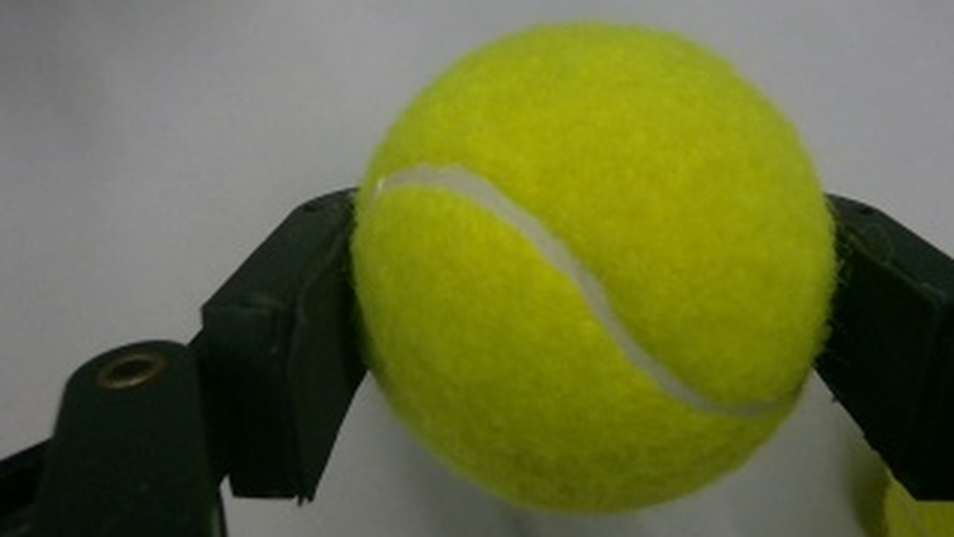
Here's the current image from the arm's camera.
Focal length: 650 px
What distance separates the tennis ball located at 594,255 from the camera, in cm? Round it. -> 6 cm.
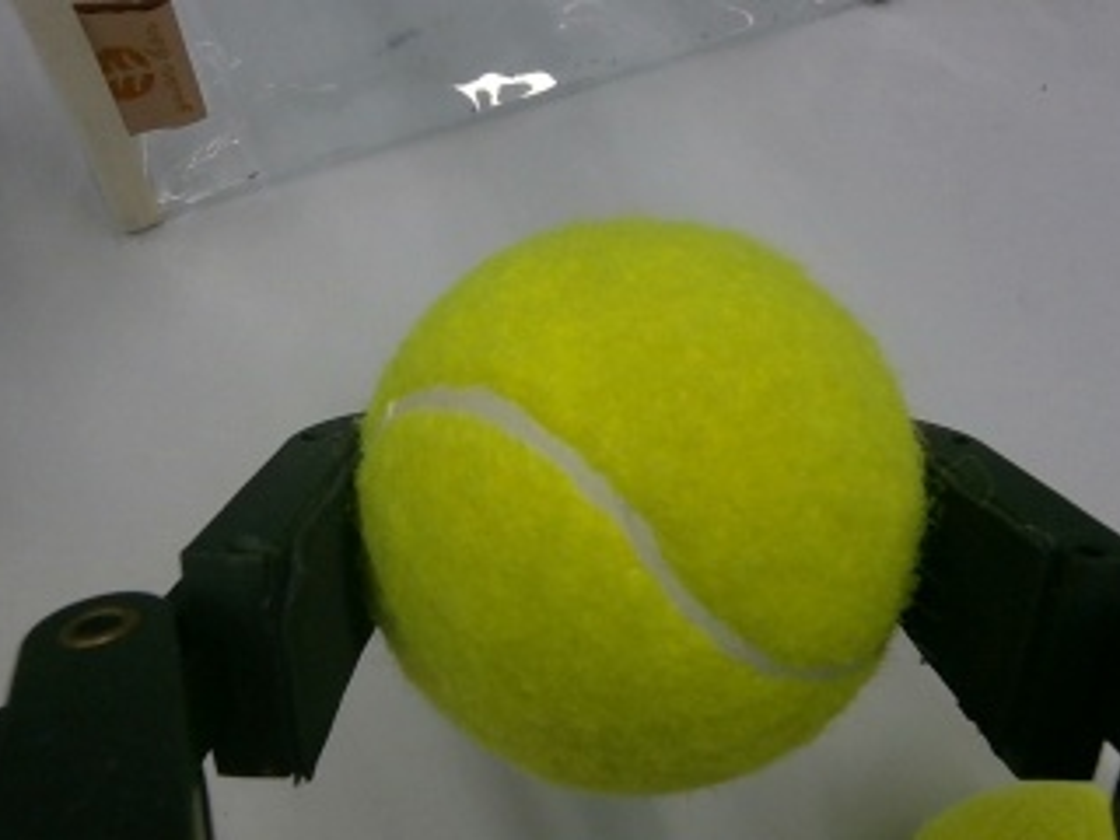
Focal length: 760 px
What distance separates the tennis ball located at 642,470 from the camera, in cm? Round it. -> 6 cm.
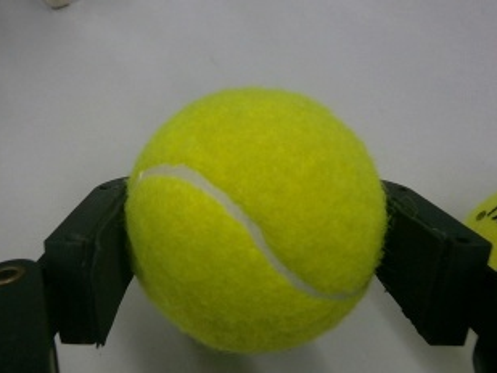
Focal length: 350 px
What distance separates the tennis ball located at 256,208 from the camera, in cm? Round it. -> 6 cm.
